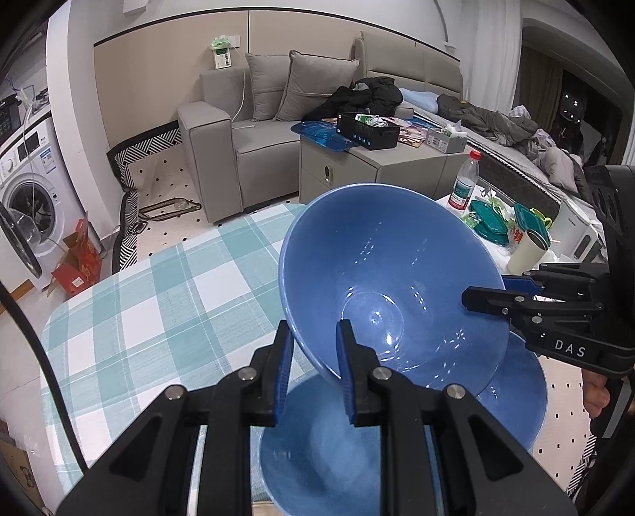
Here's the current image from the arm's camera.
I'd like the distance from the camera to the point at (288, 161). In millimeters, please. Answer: 1079mm
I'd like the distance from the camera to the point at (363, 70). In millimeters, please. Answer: 1476mm
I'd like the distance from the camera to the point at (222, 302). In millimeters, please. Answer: 340mm
